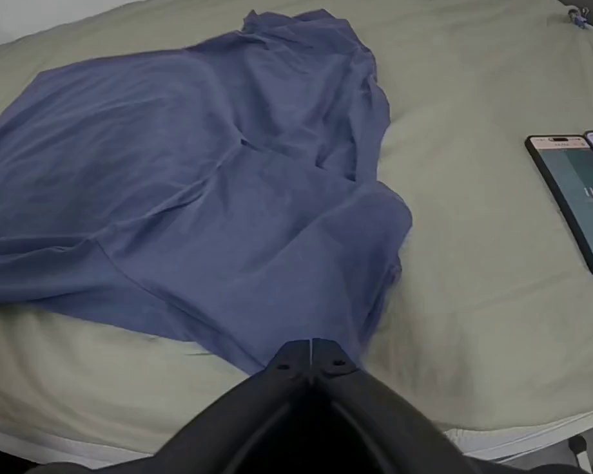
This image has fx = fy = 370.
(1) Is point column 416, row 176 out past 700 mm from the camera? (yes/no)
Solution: No.
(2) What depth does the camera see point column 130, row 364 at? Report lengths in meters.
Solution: 0.225
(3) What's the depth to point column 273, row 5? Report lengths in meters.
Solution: 0.651
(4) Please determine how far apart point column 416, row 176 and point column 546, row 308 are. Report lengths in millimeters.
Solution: 153
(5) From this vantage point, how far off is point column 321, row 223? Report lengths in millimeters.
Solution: 256
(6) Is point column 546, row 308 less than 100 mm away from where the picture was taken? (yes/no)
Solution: No.
